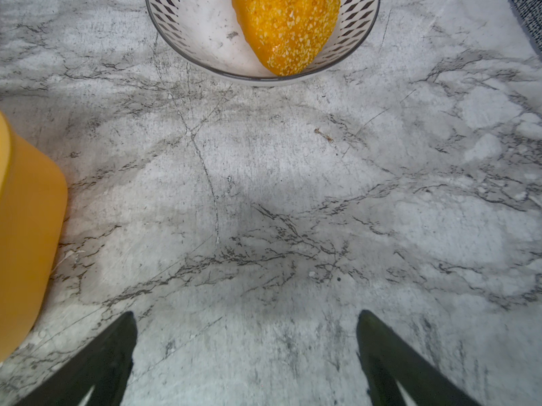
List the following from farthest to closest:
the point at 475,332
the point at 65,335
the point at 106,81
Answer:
the point at 106,81, the point at 475,332, the point at 65,335

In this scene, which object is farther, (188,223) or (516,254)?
(516,254)

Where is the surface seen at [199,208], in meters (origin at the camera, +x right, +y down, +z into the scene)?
(-0.059, 0.004, 0.179)

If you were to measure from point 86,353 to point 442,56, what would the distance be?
1.139ft

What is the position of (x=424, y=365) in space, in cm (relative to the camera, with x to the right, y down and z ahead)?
(4.4, 4.4, 7.2)

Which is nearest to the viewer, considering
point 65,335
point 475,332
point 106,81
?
point 65,335

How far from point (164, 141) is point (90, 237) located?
93mm

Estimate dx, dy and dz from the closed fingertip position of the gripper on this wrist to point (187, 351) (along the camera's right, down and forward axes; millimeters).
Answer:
(-48, 45, 55)

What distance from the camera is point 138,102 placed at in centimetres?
20.1

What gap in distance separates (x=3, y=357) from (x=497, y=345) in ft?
1.048

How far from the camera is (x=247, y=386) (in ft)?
0.493

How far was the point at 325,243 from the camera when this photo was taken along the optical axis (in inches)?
7.17

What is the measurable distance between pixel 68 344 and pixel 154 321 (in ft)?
0.194

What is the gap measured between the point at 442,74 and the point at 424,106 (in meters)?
0.045

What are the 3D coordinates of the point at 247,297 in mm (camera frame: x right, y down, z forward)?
(-18, 64, 165)

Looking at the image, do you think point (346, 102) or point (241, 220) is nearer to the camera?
point (241, 220)

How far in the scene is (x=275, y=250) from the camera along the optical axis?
176mm

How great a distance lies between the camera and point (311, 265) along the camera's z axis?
0.578 ft

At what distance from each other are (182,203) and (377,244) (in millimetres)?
157

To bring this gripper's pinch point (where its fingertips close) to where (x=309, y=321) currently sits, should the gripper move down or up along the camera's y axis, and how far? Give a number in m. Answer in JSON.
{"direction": "down", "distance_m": 0.029}

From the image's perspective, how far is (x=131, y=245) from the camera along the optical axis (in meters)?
0.165

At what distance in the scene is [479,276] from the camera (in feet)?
0.615

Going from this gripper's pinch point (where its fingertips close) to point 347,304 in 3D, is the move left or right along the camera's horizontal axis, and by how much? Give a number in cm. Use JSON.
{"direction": "right", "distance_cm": 6.3}

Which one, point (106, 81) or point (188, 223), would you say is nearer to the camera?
point (188, 223)

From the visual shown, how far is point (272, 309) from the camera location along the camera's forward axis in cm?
16.5

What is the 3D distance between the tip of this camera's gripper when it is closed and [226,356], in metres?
0.078

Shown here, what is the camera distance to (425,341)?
170mm
